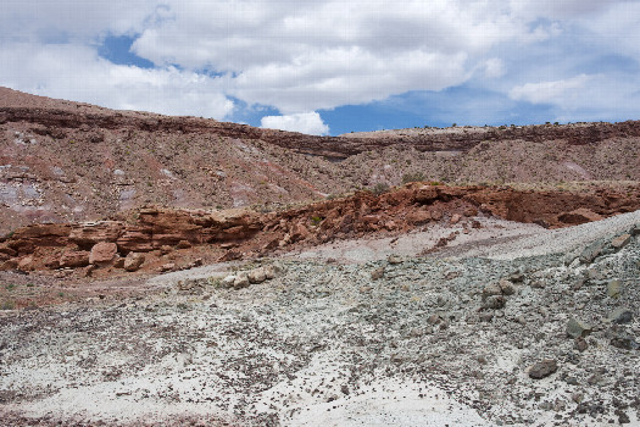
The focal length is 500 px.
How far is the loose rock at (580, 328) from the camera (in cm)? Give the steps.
Opposite edges: (566, 328), (591, 328)
Physical span ≈ 38.5 cm
Span in pixels = 591 − 566 = 25 px
Distance = focal length × physical span ÷ span in pixels = 500 × 38.5 ÷ 25 = 770.0 cm
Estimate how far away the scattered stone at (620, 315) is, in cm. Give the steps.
Opposite edges: (608, 316), (632, 316)
Physical span ≈ 36.0 cm
Span in pixels = 632 − 608 = 24 px
Distance = focal length × physical span ÷ span in pixels = 500 × 36.0 ÷ 24 = 750.0 cm
